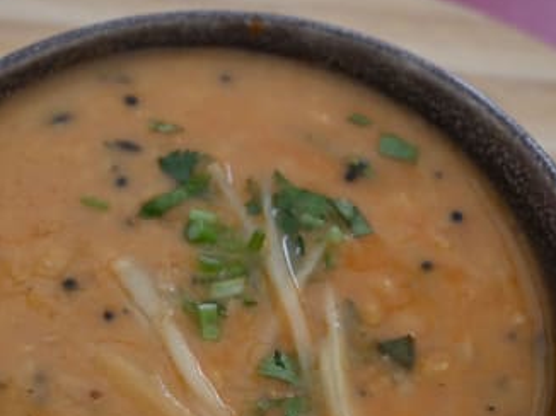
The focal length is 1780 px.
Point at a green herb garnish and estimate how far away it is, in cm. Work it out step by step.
Location: (314, 210)
Opposite edges: (273, 198), (370, 225)
Size in pixels = √((370 - 273)² + (225 - 198)²) = 101 px
True size ≈ 1.5 cm
Depth = focal length × true size / size in pixels = 1780 × 1.5 / 101 = 26.4 cm
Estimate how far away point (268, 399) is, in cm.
24.5
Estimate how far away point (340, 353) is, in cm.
24.9
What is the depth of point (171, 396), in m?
0.24
